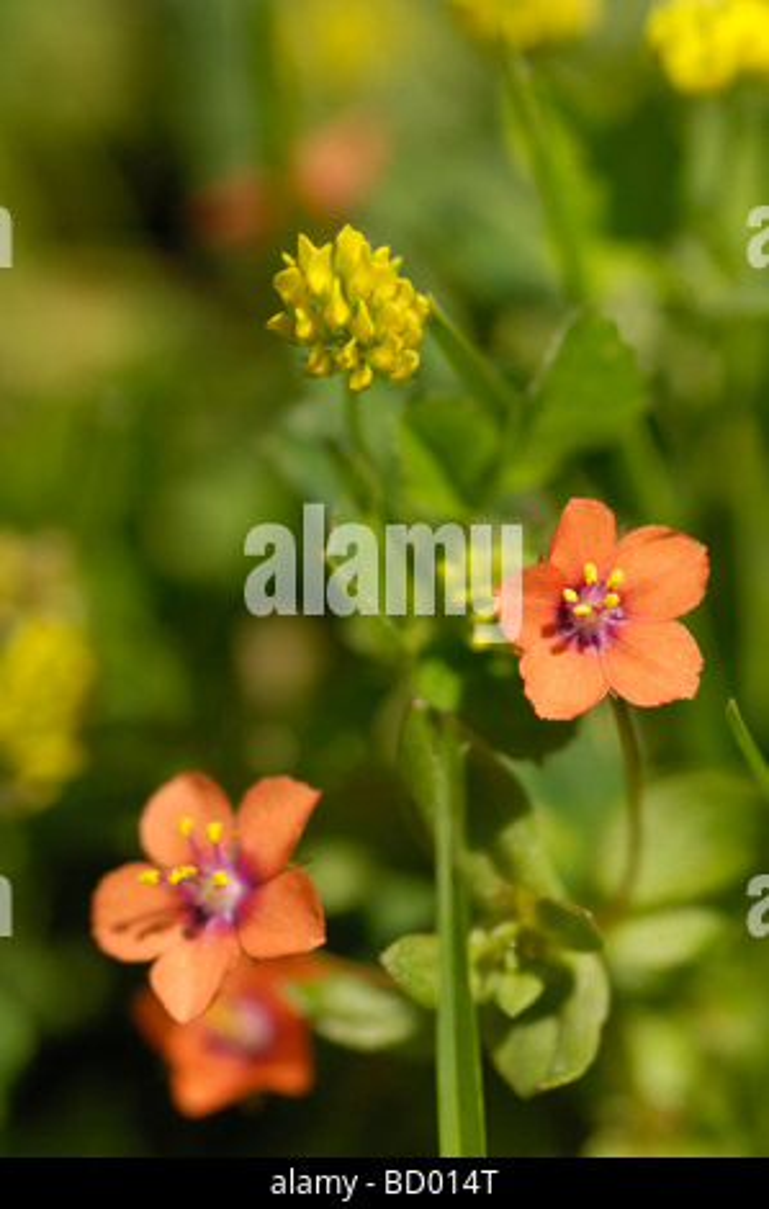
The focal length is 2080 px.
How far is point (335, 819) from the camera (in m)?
0.125
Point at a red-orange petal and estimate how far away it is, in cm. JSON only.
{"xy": [273, 821], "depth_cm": 9.9}
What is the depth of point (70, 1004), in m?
0.128
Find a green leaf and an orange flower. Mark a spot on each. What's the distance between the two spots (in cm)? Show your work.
Green leaf: at (453, 929), depth ≈ 9.7 cm
Orange flower: at (212, 888), depth ≈ 10.0 cm
Gap in the image plane ≈ 1.2 cm
Depth gap = 10.0 - 9.7 = 0.3 cm
Straight-line distance = sqrt(gap in the image plane^2 + depth gap^2) = sqrt(1.2^2 + 0.3^2) = 1.2 cm
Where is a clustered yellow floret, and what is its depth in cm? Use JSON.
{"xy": [351, 309], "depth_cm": 9.4}
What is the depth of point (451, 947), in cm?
9.6
